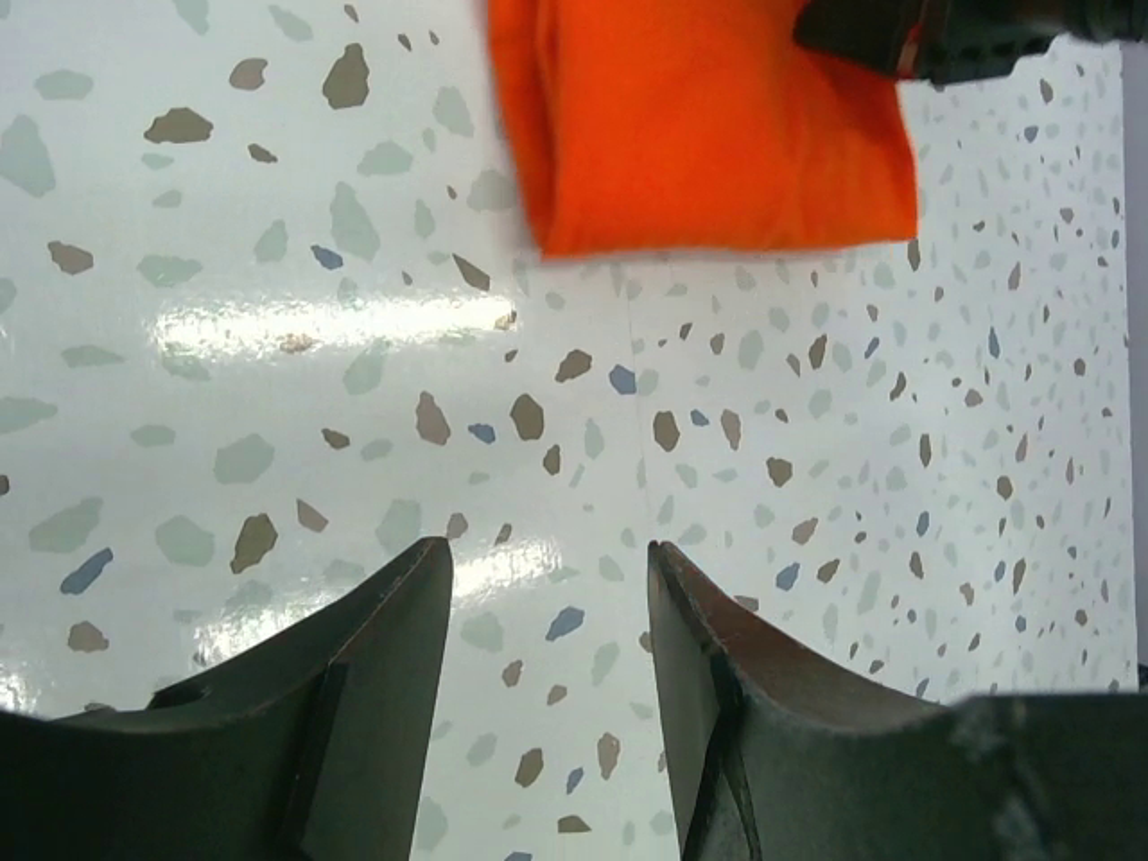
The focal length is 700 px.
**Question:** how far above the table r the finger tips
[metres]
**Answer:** 0.125m

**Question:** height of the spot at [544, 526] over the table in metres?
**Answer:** 0.000m

